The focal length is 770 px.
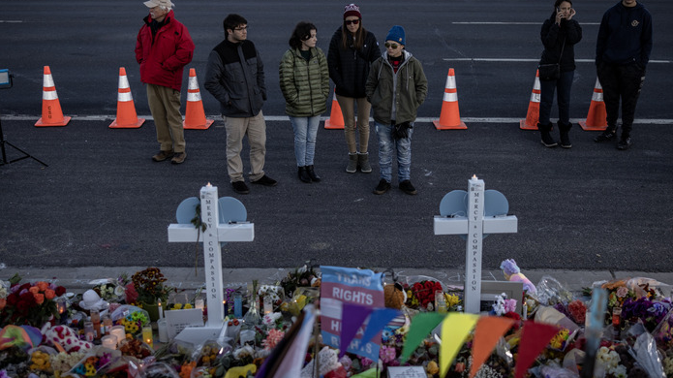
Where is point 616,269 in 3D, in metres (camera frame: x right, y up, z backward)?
(2.58, -0.75, -7.19)

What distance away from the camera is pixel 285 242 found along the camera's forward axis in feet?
25.3

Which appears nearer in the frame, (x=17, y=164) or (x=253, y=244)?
(x=253, y=244)

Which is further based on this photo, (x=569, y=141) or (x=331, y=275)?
(x=569, y=141)

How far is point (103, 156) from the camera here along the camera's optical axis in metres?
10.1

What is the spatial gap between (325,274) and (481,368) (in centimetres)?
123

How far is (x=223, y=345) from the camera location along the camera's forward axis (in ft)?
18.1

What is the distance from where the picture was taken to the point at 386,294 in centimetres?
582

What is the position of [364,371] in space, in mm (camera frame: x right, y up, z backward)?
(189, -1230, -5206)

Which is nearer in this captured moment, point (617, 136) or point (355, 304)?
point (355, 304)

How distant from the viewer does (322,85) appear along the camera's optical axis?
29.4 feet

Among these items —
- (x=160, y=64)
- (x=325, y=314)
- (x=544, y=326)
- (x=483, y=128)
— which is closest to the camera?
(x=544, y=326)

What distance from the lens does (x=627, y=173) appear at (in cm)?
949

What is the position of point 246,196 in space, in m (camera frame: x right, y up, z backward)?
(-1.03, -0.08, -8.84)

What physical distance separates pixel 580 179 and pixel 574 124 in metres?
2.26

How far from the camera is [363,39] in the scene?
29.6 ft

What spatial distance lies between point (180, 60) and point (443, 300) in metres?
4.94

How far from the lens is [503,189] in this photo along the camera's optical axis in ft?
29.6

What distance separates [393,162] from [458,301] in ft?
12.9

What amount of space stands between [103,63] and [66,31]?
3.38 m

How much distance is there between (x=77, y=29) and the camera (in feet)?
57.9

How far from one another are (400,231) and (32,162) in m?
4.97

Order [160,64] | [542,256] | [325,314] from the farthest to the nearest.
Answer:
[160,64] > [542,256] > [325,314]
